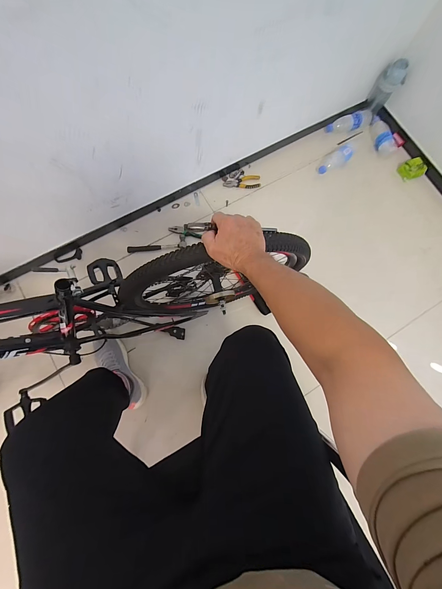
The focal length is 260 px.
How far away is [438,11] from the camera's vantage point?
2.955 feet

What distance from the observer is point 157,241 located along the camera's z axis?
3.395 ft

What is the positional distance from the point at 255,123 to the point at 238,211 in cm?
31.9

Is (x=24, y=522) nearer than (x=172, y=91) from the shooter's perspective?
Yes

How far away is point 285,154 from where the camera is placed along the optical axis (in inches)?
44.83

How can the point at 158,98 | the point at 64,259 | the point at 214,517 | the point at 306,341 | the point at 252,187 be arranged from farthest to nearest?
the point at 252,187
the point at 64,259
the point at 158,98
the point at 214,517
the point at 306,341

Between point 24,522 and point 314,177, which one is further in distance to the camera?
point 314,177

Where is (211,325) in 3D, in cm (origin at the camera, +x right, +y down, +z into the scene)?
(-3.6, 12.2, 100.0)

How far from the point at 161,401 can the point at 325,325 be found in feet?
2.67

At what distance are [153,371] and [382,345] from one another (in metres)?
0.84

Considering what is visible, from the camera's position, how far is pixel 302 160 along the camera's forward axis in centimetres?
114.9

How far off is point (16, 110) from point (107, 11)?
261 mm

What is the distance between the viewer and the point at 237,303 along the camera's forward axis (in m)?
0.99

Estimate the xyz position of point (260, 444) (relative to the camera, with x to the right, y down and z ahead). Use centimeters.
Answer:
(6.0, 22.7, 38.6)

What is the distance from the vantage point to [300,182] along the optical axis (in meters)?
1.14

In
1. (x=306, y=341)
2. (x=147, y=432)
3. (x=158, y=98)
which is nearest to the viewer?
(x=306, y=341)

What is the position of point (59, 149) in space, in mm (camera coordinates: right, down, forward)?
(-402, -362, 639)

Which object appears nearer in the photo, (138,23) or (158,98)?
(138,23)

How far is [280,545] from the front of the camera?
1.052 feet

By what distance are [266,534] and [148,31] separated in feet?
2.95

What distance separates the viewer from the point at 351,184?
1105mm

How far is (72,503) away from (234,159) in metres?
1.11

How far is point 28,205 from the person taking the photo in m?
0.74
